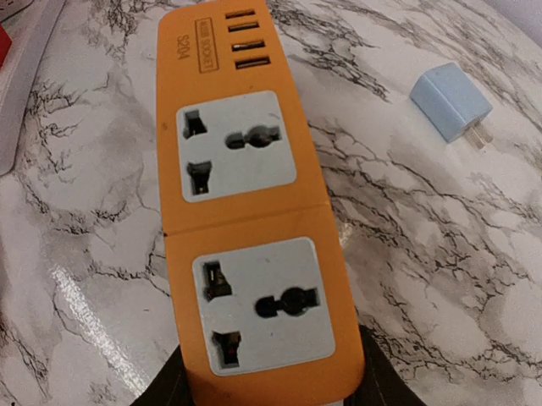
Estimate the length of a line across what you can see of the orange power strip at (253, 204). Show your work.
Physical size ≈ 4.7 cm
Edge pixels: (164, 222), (326, 191)
Apparent size = sqrt((326 - 164)^2 + (222 - 191)^2) = 165 px
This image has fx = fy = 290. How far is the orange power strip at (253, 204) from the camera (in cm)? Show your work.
Distance = focal length * physical size / apparent size = 290 * 4.7 / 165 = 8.3 cm
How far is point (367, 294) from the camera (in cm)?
12.8
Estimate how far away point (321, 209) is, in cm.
8.1
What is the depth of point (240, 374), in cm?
6.8
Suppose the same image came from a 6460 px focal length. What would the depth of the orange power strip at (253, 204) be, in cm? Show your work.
Distance = focal length * physical size / apparent size = 6460 * 4.7 / 165 = 184.0 cm
